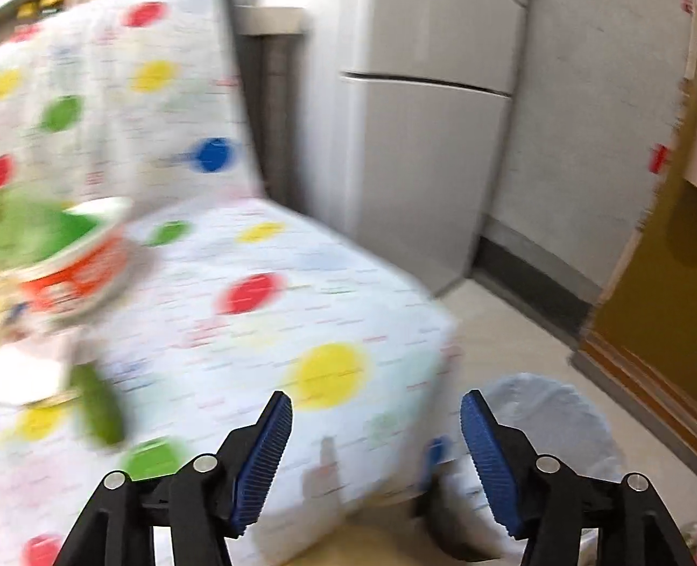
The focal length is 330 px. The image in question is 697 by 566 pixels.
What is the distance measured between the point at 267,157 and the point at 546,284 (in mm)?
851

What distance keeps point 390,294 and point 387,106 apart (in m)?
0.376

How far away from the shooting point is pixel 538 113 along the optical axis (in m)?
0.704

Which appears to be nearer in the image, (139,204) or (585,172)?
(139,204)

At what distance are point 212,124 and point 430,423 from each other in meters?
0.396

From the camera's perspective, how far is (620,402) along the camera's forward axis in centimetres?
65.2

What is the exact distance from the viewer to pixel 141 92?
0.937ft

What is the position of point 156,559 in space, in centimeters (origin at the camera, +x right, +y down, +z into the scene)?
(-10.1, 13.3, 10.0)

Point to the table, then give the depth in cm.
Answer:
(274, 325), 22.5 cm

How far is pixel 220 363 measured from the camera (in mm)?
199

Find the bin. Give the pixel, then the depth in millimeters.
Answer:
(549, 422), 419 millimeters

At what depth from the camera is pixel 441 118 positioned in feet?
1.865

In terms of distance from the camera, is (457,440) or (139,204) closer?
(457,440)

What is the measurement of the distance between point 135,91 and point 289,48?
30.7 centimetres

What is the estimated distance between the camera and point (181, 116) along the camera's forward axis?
0.328 m

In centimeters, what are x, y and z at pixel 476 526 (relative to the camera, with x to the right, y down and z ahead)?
(13.6, 26.3, 26.8)

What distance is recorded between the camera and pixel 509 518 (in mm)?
56

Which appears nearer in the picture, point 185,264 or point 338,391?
point 338,391

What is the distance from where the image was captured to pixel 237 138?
376 mm
